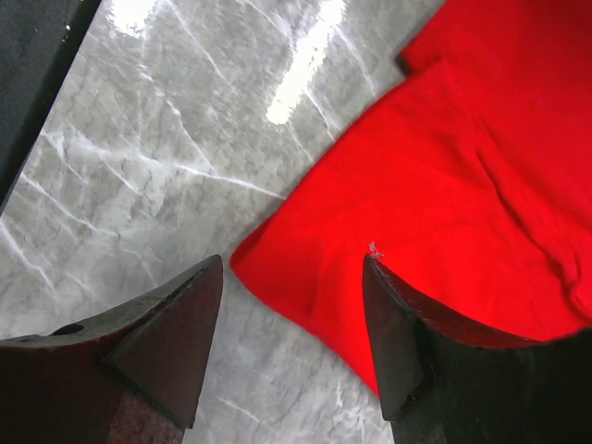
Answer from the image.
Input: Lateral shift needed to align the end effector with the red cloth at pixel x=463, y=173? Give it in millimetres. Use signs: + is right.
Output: +93
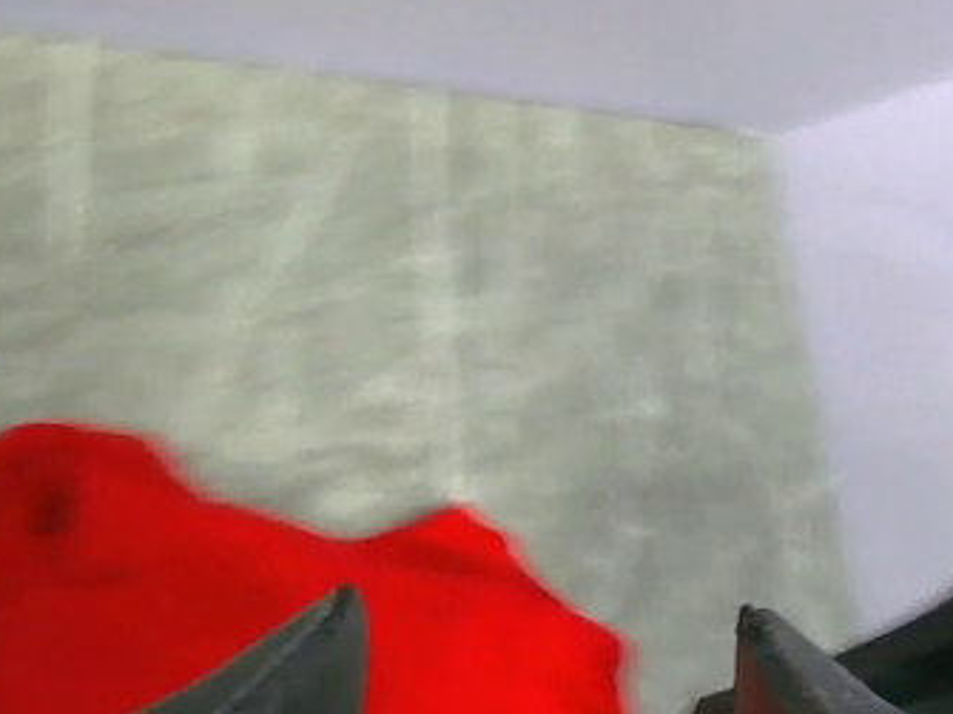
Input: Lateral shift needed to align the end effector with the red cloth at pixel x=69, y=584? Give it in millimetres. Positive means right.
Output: -117
